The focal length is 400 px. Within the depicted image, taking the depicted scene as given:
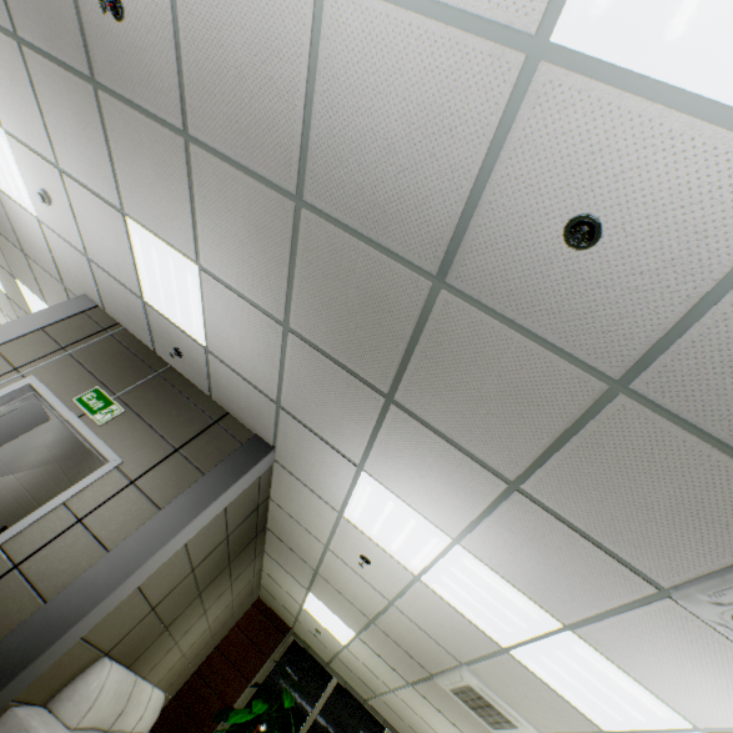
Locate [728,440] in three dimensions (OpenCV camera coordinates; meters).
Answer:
(1.56, 0.32, 1.72)

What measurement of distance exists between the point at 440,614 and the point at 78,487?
3.76 m

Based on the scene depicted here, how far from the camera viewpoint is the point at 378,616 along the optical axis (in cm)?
517

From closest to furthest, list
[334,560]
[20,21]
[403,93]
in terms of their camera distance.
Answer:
[403,93] → [20,21] → [334,560]

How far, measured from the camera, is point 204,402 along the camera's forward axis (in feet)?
15.1

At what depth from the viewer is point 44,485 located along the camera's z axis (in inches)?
245

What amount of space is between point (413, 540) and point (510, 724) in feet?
9.07

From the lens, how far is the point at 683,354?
1.66 meters

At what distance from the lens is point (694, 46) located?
1247 mm

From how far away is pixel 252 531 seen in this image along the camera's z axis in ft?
18.1

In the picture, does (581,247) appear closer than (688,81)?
No

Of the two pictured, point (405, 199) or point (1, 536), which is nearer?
point (405, 199)

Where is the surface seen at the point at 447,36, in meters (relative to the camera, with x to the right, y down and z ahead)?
(0.31, -1.28, 1.60)

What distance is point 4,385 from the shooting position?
165 inches

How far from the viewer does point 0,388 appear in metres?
4.16

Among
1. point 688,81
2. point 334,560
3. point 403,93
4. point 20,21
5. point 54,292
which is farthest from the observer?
point 54,292

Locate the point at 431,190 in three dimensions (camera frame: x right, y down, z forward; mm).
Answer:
(308, -834, 1932)

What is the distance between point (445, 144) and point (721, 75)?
3.00 feet

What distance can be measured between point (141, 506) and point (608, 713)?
4429 mm

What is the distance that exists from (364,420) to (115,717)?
4.57 m

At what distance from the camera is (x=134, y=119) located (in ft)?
9.61

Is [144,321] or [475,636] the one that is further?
[144,321]

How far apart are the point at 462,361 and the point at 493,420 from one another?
42 cm
